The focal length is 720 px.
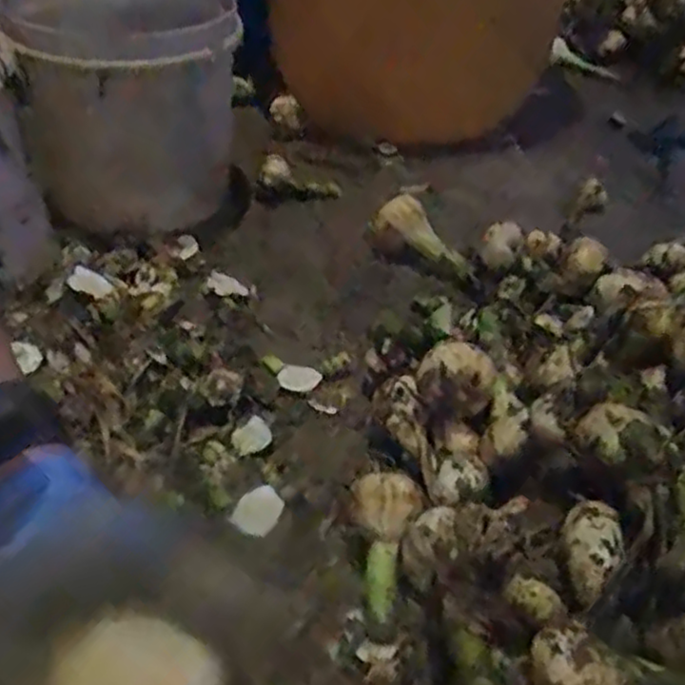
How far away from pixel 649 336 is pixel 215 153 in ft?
1.764

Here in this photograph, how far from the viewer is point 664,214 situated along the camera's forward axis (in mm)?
794

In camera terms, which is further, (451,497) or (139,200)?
(139,200)

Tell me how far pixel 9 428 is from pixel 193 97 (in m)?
0.638

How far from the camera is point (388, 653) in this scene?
483 millimetres

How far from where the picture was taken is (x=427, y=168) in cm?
99.9

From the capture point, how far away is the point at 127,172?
0.808 meters

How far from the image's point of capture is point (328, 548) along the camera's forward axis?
550mm

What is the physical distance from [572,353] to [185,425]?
338 mm

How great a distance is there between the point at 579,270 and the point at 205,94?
18.65 inches

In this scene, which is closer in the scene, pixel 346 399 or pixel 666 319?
pixel 666 319

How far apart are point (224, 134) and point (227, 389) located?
36.8 cm

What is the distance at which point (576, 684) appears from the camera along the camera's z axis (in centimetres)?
35.8

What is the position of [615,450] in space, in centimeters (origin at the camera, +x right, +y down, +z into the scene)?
(17.0, 6.7, 45.1)

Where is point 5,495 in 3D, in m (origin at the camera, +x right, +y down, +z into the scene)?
(-0.129, 0.059, 0.276)

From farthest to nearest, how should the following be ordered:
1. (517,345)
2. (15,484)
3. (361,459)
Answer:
(517,345) → (361,459) → (15,484)

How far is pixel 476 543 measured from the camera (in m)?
0.487

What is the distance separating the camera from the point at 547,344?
670 millimetres

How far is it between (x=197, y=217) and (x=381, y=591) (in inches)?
20.30

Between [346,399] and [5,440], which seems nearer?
[5,440]

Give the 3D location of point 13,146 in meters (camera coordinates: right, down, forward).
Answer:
(-0.297, -0.177, 0.642)

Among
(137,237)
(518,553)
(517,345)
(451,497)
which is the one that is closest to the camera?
(518,553)

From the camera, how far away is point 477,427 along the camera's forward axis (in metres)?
0.585
